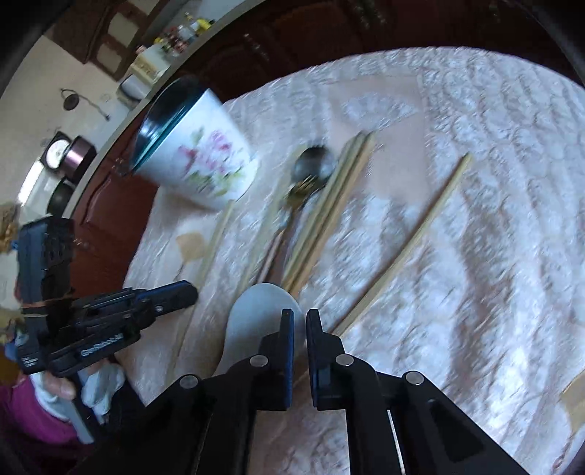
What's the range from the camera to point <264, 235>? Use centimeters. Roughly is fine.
Depth: 18 cm.
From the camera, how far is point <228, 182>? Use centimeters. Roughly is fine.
Roughly 21 cm from the viewpoint.
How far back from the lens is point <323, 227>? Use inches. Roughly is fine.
Depth: 6 in.
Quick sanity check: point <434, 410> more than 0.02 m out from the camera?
yes
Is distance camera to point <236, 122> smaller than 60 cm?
yes
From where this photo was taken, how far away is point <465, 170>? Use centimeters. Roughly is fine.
Maybe 11 cm.
